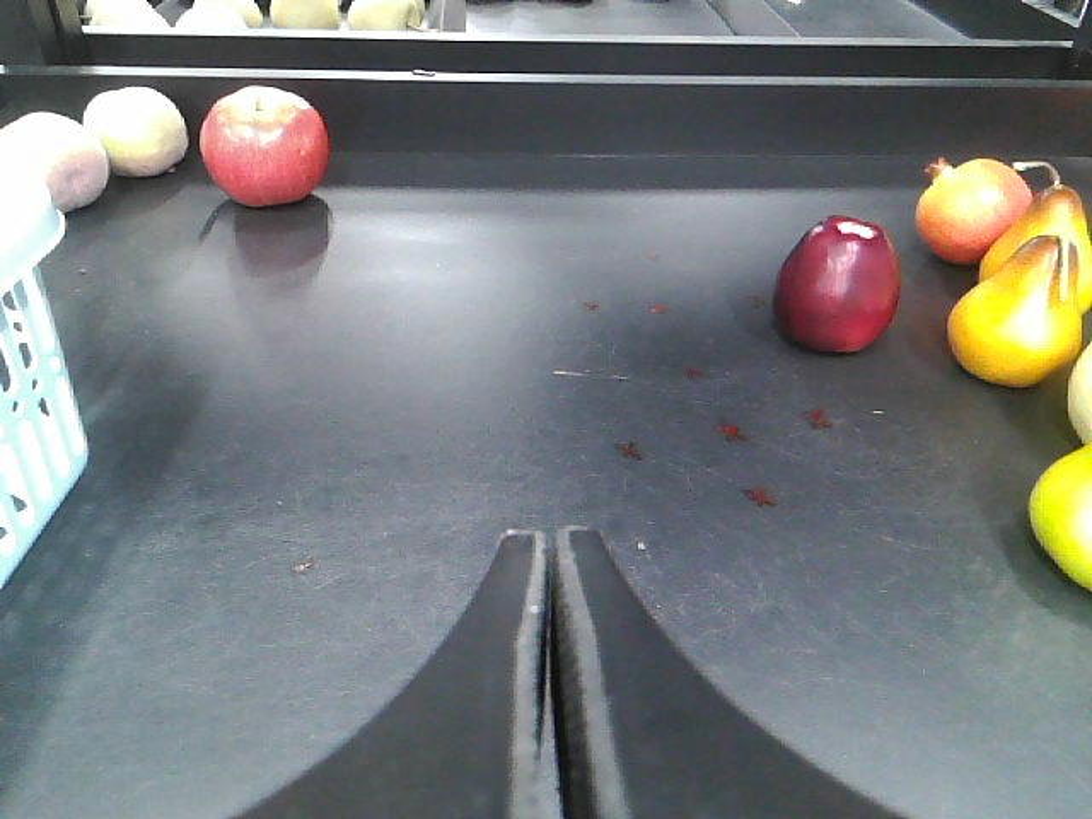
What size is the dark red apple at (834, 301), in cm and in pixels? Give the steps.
Real size ≈ 8.5 cm
Edge pixels: (821, 350), (858, 220)
Apparent size = √((858 − 821)² + (350 − 220)²) = 135 px
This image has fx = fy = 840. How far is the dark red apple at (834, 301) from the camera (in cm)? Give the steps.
Depth = focal length × real size ÷ apparent size = 840 × 8.5 ÷ 135 = 52.9 cm
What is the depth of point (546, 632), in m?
0.099
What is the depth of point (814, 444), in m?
0.493
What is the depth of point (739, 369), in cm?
55.1
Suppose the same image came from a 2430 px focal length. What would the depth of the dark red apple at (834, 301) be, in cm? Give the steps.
Depth = focal length × real size ÷ apparent size = 2430 × 8.5 ÷ 135 = 153.0 cm
